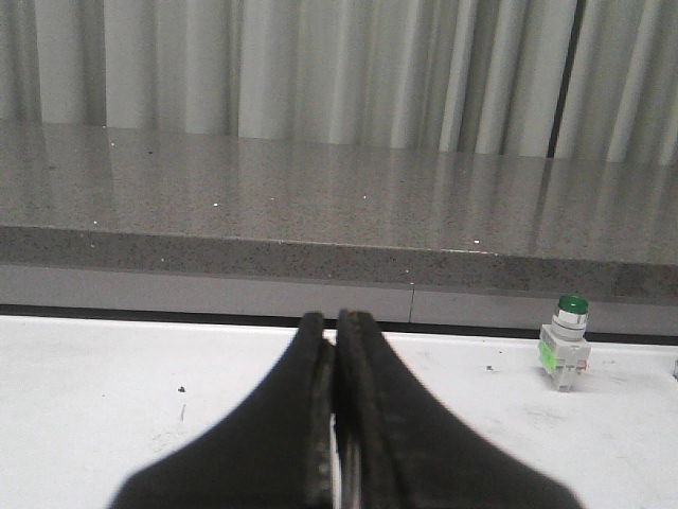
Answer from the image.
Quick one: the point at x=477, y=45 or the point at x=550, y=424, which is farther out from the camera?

point at x=477, y=45

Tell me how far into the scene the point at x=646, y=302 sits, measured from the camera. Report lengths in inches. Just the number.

21.6

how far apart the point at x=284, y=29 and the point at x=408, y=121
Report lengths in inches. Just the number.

12.4

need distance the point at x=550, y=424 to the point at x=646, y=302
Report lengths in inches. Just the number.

8.3

